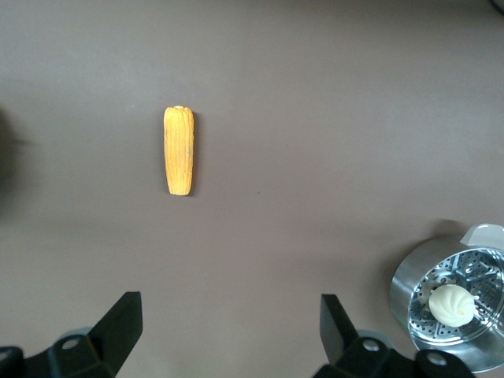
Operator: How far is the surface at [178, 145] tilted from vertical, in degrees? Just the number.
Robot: 84
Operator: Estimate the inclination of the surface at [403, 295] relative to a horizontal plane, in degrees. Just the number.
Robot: 87
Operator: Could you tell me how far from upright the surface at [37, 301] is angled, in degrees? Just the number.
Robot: 90
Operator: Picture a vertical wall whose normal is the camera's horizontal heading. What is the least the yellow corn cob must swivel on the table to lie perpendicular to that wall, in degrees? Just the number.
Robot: 2
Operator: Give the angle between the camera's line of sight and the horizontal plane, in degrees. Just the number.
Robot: 81
